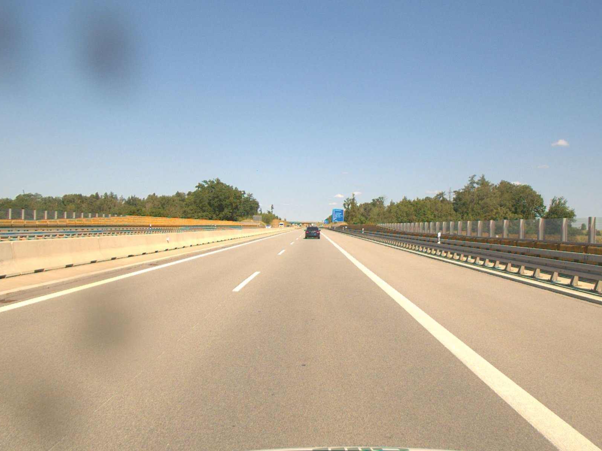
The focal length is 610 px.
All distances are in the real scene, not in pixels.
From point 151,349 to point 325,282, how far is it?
30.2 ft

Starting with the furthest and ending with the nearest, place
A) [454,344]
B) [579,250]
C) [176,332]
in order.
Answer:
[579,250] → [176,332] → [454,344]

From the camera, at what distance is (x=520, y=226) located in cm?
2310

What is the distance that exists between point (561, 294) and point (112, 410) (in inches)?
446

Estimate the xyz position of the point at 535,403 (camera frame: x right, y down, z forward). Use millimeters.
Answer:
(2064, 1490, 5256)

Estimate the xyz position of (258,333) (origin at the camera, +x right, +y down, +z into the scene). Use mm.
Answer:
(-602, 1465, 8650)

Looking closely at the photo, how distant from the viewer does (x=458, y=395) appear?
550cm

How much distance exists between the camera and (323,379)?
6047 mm

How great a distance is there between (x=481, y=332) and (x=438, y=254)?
22.4 metres

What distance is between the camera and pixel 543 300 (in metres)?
12.5

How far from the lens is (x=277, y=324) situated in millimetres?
9362

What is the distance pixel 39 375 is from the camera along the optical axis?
20.7 feet

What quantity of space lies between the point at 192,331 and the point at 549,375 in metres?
4.90

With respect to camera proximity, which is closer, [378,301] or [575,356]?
[575,356]

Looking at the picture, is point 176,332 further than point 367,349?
Yes

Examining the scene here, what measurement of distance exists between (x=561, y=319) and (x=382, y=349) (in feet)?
13.3

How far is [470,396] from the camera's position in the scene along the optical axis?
5.47 meters

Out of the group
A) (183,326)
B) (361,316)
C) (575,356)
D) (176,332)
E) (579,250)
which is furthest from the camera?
(579,250)

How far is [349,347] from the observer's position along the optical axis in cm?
767

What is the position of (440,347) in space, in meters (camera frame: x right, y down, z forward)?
(1.78, 1.48, 7.69)

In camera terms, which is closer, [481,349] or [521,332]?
[481,349]

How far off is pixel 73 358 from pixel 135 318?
2854 mm

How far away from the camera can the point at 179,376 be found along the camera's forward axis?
6244mm
